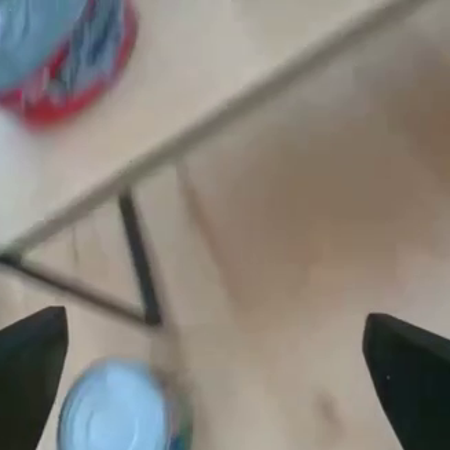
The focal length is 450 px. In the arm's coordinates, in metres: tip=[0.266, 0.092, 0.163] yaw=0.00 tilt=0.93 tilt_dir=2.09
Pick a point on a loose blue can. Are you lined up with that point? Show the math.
Loose blue can: pixel (123, 427)
Spot straight below the gripper: (375, 389)
Offset right in the picture ≈ -0.138 m
Offset up in the picture ≈ -0.017 m
Picture right, in the arm's axes = (cos(yaw), sin(yaw)) = (cos(0.00), sin(0.00)) = (1.000, 0.000)
Picture up, in the arm's axes = (-sin(yaw), cos(yaw)) = (0.000, 1.000)
Move = offset right * picture right + offset up * picture up = -0.138 * (1.000, 0.000) + (-0.017) * (0.000, 1.000) = (-0.138, -0.017) m
Target = tip + move = (0.266, 0.092) + (-0.138, -0.017) = (0.128, 0.075) m
Distance to move = sqrt((-0.138)^2 + (-0.017)^2) = 0.139 m
Lined up (within 0.02 m)? 0.139 >= 0.02, so no
